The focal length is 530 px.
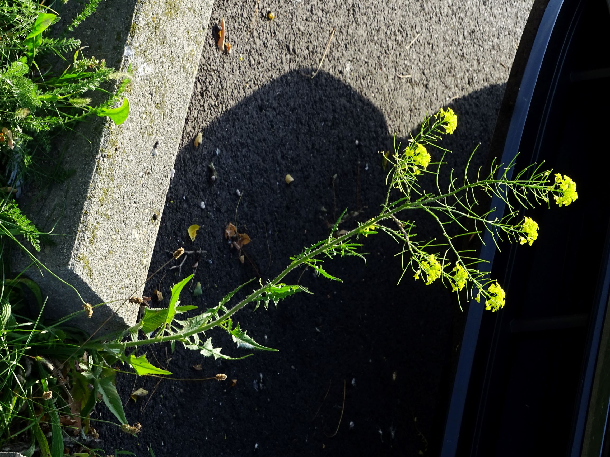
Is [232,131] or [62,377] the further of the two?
[232,131]

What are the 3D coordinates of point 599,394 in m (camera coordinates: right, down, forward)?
(1.20, 0.68, 2.18)

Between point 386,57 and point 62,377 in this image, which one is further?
point 386,57

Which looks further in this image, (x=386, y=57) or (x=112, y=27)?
(x=386, y=57)

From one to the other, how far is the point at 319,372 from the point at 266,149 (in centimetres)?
139

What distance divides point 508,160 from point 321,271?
1677 mm

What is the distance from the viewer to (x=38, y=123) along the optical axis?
77.6 inches

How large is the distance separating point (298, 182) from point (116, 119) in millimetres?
1473

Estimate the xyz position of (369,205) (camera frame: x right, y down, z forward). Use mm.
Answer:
(429, -153, 3537)

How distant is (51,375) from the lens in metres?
2.15

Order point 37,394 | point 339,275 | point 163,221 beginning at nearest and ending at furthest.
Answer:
point 37,394
point 163,221
point 339,275

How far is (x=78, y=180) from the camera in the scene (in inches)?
81.7

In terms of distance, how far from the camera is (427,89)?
393 centimetres

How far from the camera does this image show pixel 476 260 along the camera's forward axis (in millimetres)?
2916

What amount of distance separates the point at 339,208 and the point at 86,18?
1819mm

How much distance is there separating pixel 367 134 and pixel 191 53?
1491mm

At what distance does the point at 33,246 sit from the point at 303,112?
1.89 m

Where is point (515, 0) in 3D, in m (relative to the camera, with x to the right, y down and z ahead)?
(1.79, -1.94, 4.53)

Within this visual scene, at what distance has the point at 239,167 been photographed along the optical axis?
3129mm

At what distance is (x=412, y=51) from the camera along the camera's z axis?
3.93 metres

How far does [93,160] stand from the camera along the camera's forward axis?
2.08m

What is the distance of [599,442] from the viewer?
2.11 metres

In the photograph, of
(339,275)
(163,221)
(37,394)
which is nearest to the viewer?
(37,394)
